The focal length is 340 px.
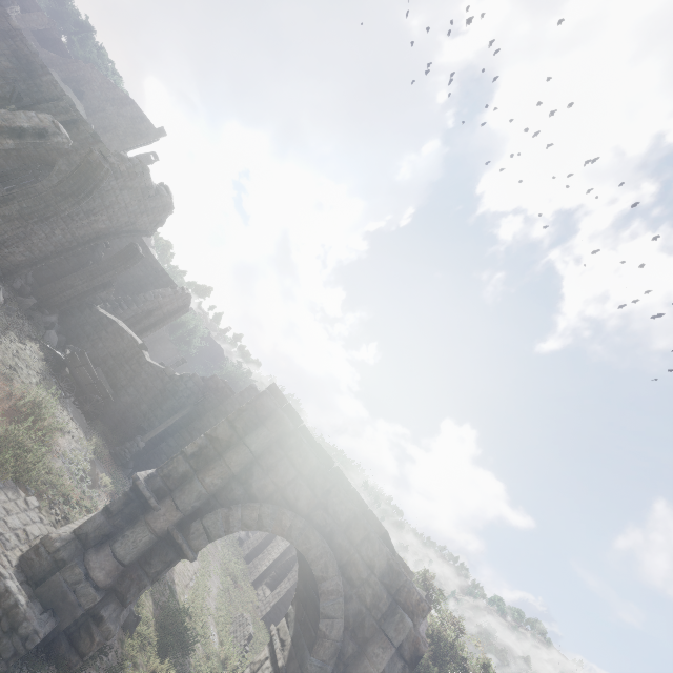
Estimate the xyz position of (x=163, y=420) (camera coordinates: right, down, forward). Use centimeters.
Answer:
(-909, 439, 1769)

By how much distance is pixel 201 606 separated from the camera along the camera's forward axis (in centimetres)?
1247

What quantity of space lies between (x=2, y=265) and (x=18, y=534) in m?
11.0

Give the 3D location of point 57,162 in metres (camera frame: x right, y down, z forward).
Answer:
(-15.66, -9.76, 18.88)

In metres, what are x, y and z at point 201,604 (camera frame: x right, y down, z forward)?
(-5.01, 9.92, 12.48)

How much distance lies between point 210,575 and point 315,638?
11.5 m

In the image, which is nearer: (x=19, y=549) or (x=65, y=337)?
(x=19, y=549)

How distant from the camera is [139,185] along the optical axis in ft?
45.3

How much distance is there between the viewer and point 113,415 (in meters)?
17.0

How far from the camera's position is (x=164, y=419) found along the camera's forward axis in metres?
17.7

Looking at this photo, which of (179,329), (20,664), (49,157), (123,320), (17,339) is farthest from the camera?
(179,329)

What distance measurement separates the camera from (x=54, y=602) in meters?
6.34

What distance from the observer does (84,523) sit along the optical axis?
7.53 meters

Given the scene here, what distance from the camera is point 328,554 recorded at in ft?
26.9

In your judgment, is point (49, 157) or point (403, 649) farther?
point (49, 157)

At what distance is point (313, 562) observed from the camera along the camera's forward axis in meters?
8.18

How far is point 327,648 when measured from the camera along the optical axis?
772 centimetres

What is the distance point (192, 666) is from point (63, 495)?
237 inches

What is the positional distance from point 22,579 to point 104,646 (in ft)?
8.12

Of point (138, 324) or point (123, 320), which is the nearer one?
point (123, 320)

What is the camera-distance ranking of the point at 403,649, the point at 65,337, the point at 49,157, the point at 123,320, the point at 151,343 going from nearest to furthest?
the point at 403,649 → the point at 65,337 → the point at 49,157 → the point at 123,320 → the point at 151,343

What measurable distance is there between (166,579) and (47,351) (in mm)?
10560

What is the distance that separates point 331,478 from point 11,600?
631 cm
